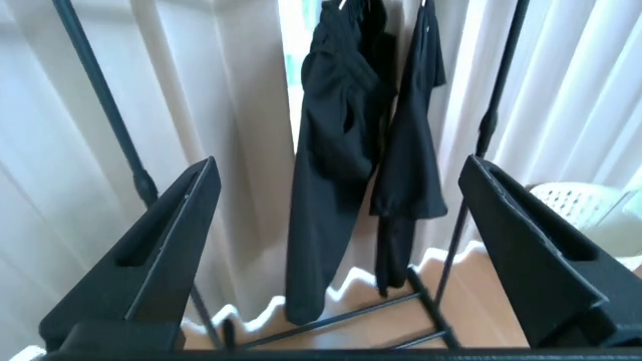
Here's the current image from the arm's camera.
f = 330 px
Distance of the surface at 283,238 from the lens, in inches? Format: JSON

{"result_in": 41.5}

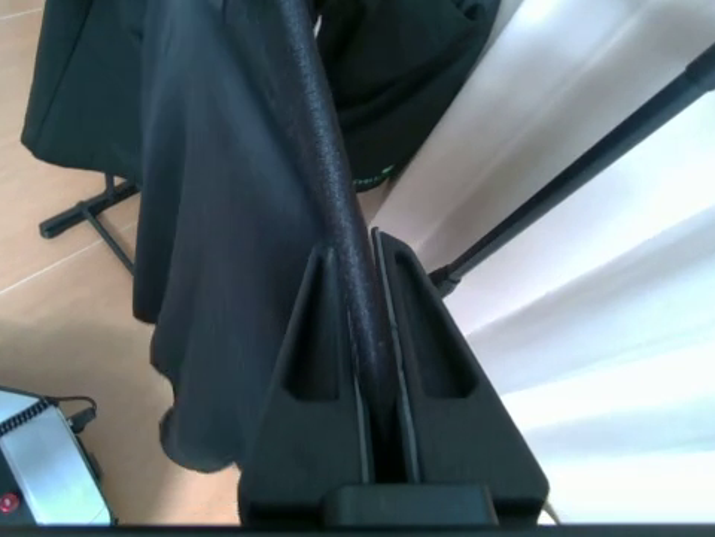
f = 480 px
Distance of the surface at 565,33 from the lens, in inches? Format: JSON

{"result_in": 20.8}

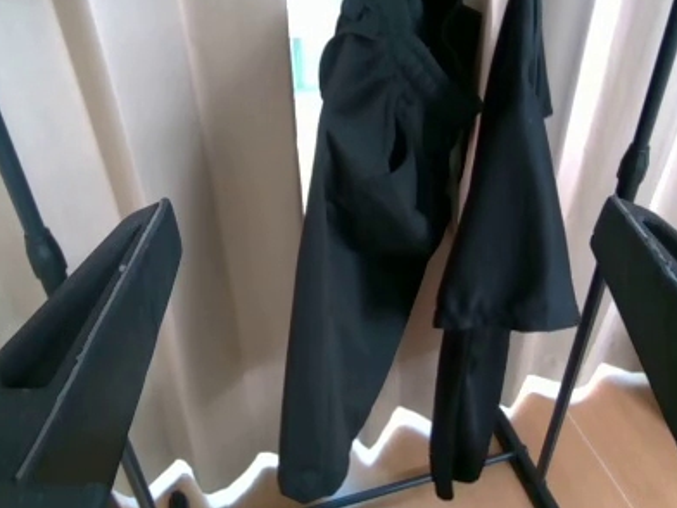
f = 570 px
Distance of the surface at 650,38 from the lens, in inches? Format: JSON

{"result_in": 30.9}

